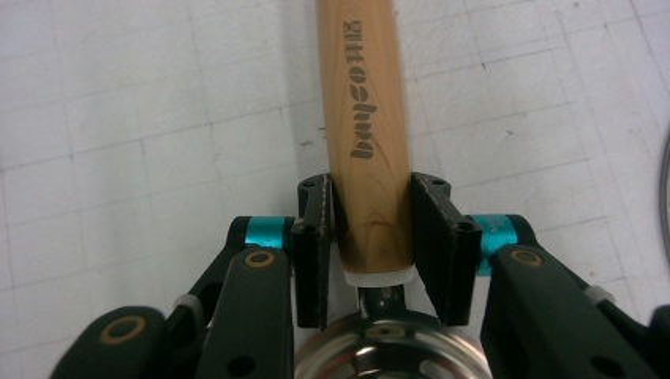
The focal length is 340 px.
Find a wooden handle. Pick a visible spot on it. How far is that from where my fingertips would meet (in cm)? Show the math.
Where the fingertips would meet: at (361, 209), depth ≈ 11.2 cm
Wooden handle: at (361, 87), depth ≈ 8.5 cm
Forward = object depth - fingertip depth = 8.5 - 11.2 = -2.7 cm
Right of the fingertips ≈ -0.2 cm
Down from the fingertips ≈ -3.2 cm
Straight-line distance = √(forward² + right² + down²) = √((-2.7)² + (-0.2)² + (-3.2)²) = 4.2 cm
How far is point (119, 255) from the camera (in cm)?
11.0
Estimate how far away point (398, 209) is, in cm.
8.6
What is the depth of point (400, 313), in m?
0.086
